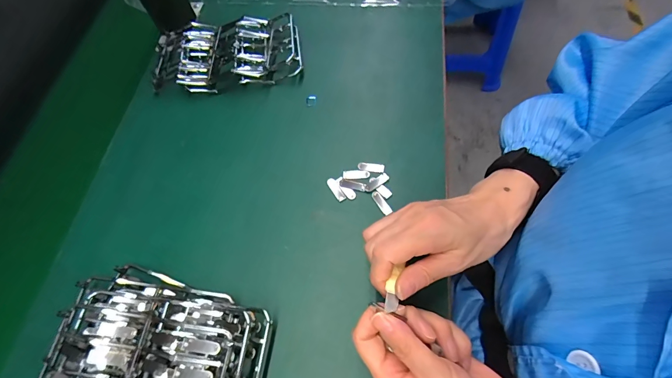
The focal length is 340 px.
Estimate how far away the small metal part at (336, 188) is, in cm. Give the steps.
Edge pixels: (330, 178), (342, 201)
Actual size: about 2.7 cm
Apparent size = sqrt((342 - 330)^2 + (201 - 178)^2) = 26 px
Distance = focal length * actual size / apparent size = 340 * 2.7 / 26 = 35.3 cm
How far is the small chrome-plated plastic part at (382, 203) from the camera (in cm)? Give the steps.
Edge pixels: (373, 192), (389, 214)
Actual size: about 2.8 cm
Apparent size = sqrt((389 - 373)^2 + (214 - 192)^2) = 27 px
Distance = focal length * actual size / apparent size = 340 * 2.8 / 27 = 35.3 cm
